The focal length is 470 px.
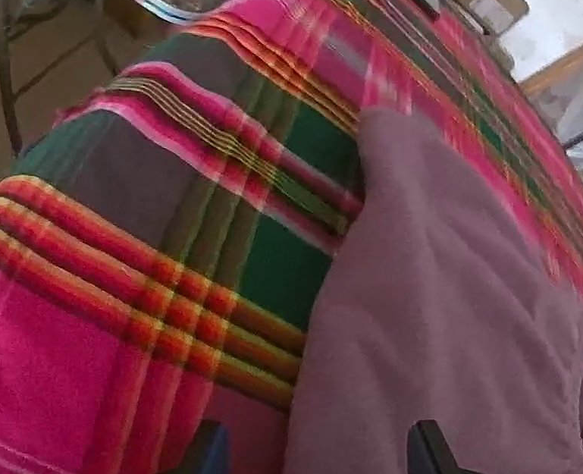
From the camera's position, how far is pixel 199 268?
14.0 cm

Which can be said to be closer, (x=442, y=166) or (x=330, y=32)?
(x=442, y=166)

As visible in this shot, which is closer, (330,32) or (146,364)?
(146,364)

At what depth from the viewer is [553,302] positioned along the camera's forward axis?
0.214m

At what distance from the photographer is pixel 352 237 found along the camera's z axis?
0.551 ft

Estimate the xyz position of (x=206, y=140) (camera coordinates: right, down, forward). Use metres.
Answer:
(-0.031, -0.035, 0.164)

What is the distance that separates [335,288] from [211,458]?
0.254 feet

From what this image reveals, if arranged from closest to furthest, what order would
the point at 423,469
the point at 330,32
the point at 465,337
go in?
1. the point at 423,469
2. the point at 465,337
3. the point at 330,32

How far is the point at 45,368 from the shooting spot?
9.9 cm

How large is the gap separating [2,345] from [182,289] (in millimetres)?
55

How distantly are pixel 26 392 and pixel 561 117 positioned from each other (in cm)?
206.5

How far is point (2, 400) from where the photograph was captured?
0.290 ft

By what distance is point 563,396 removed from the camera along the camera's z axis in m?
0.199

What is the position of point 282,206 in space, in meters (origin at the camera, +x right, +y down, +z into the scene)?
(-0.003, -0.011, 0.174)

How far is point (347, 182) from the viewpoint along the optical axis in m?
0.207

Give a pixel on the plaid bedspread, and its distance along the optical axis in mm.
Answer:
(83, 324), 110 mm

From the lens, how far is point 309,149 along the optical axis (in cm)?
20.0

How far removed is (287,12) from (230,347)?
197 millimetres
